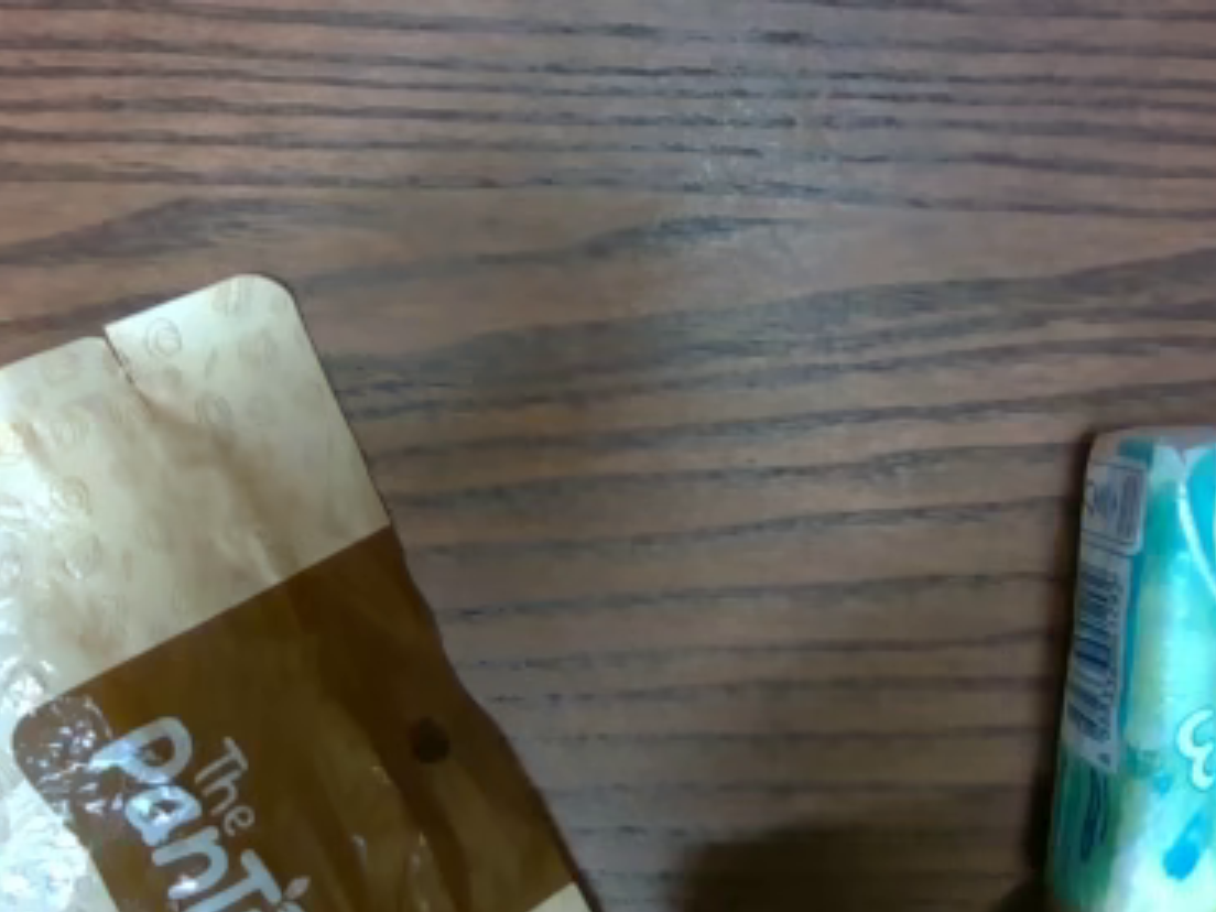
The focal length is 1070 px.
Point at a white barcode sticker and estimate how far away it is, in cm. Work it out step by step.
Location: (1102, 566)
Endpoints: (1088, 760), (1105, 549)
Size in the image = sqrt((1105 - 1088)^2 + (760 - 549)^2) = 212 px
True size: about 3.2 cm
Depth = focal length * true size / size in the image = 1070 * 3.2 / 212 = 16.2 cm
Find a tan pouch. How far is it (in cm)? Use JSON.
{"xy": [110, 745], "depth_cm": 14.8}
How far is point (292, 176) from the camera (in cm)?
16.2
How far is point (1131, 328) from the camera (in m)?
0.161
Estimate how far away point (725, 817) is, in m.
0.183
